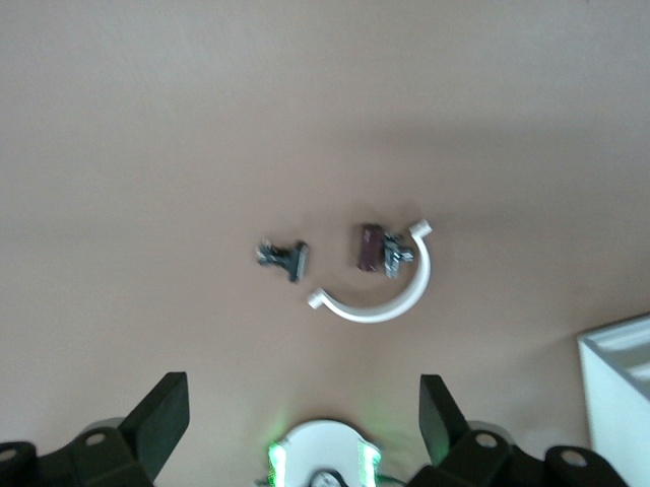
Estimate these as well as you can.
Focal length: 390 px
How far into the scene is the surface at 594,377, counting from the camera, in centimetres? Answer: Maybe 59.1 centimetres.
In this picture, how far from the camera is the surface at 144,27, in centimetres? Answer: Looks like 43.4 centimetres.
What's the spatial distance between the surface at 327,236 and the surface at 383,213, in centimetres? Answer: Roughly 8.2 centimetres in a straight line.
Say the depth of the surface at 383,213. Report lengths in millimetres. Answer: Somewhere near 529 millimetres.
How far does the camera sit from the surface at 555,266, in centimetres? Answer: Estimated at 56.9 centimetres.
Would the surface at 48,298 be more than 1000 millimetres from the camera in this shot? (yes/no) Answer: no
